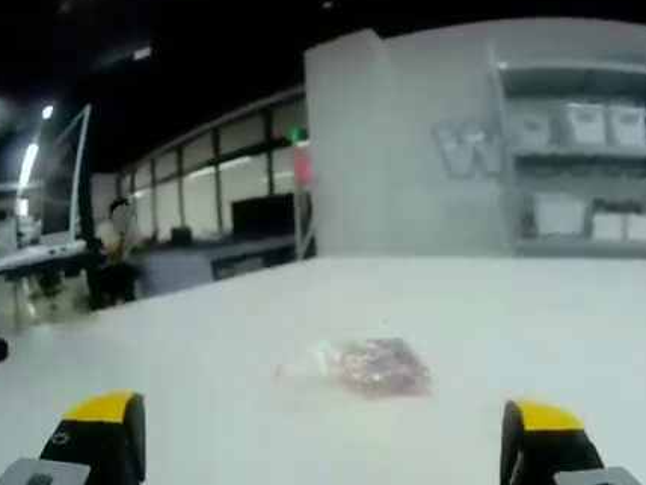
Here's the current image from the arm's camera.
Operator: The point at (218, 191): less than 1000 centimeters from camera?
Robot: Yes.
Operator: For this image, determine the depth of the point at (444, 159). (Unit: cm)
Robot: 241.5 centimeters.
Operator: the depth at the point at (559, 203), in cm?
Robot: 171.9 centimeters.
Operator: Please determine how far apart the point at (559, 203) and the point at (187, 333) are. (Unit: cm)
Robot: 224.9 centimeters.
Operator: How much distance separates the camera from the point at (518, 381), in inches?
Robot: 8.4 inches.
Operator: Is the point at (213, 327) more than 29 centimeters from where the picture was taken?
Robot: Yes.
